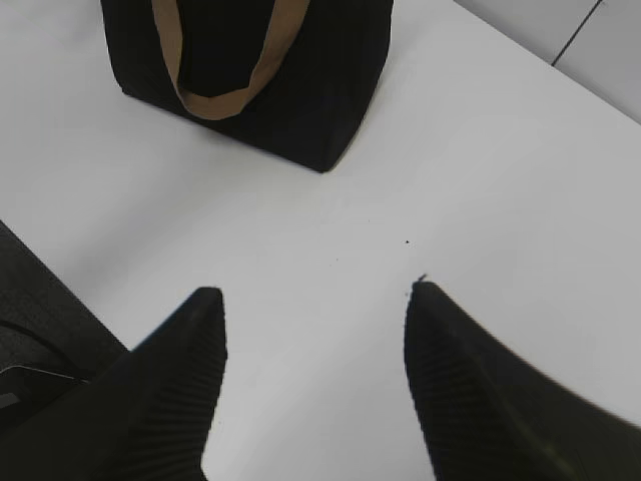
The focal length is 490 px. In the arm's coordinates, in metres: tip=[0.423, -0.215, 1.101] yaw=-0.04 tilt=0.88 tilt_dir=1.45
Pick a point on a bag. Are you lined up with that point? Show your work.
Bag: pixel (301, 90)
Going straight down, the gripper lands at: (275, 421)
Gap right in the picture ≈ 0.015 m
Gap up in the picture ≈ 0.273 m
Picture right, in the arm's axes = (cos(yaw), sin(yaw)) = (cos(-0.04), sin(-0.04)) = (0.999, -0.040)
Picture up, in the arm's axes = (-sin(yaw), cos(yaw)) = (0.040, 0.999)
Move = gap right * picture right + gap up * picture up = 0.015 * (0.999, -0.040) + 0.273 * (0.040, 0.999) = (0.026, 0.272) m
New position = tip + move = (0.423, -0.215) + (0.026, 0.272) = (0.449, 0.057) m
Distance to move = sqrt(0.026^2 + 0.272^2) = 0.273 m
Lined up (within 0.02 m)? 0.273 >= 0.02, so no
